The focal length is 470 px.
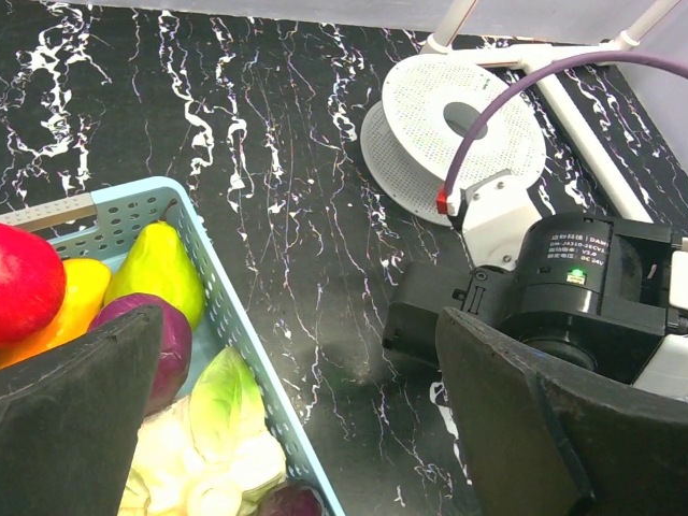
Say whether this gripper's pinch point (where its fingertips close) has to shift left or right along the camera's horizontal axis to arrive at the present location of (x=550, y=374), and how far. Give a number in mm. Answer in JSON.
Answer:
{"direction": "right", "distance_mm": 55}

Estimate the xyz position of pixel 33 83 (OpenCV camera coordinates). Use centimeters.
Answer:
(-31.2, -17.6, 44.1)

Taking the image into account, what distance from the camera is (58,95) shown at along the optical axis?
17.51 inches

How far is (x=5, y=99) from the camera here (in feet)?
1.388

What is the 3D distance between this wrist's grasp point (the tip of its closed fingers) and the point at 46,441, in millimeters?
81

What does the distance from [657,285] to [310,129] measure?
1.279 feet

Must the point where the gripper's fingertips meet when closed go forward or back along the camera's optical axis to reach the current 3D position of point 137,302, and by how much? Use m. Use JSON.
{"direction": "forward", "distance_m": 0.122}

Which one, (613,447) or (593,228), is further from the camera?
(593,228)

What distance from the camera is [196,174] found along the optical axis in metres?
0.456

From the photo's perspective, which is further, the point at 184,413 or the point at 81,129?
the point at 81,129

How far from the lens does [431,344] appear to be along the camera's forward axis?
0.307m

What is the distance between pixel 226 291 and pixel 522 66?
596 millimetres

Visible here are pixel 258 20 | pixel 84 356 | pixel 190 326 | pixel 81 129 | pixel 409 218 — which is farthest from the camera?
pixel 258 20

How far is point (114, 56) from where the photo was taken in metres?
0.488

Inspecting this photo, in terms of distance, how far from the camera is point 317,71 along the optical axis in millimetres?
580

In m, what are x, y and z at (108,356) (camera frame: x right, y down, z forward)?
(-0.056, 0.023, 0.105)

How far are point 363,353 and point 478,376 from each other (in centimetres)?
31.9

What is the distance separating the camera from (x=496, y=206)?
0.358 metres

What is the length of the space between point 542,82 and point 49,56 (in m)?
0.635

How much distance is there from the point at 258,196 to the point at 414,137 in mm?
170

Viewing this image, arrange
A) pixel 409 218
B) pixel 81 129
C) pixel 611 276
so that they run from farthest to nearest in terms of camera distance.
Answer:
pixel 409 218, pixel 81 129, pixel 611 276

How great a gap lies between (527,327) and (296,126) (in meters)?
0.375

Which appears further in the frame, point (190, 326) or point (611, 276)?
point (190, 326)

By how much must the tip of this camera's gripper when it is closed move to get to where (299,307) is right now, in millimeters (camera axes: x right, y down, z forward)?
(-27, 27, 280)

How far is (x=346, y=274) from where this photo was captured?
46.2 cm

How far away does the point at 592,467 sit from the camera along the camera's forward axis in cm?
7.3

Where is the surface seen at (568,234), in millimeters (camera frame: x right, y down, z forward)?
(113, -12, 245)
